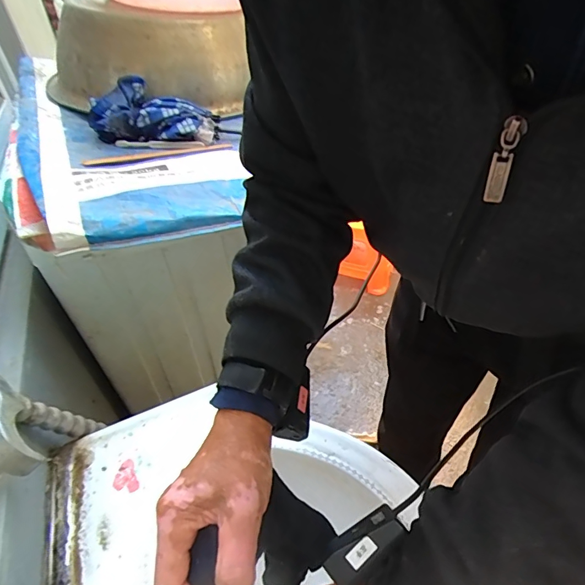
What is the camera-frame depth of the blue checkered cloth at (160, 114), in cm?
81.3
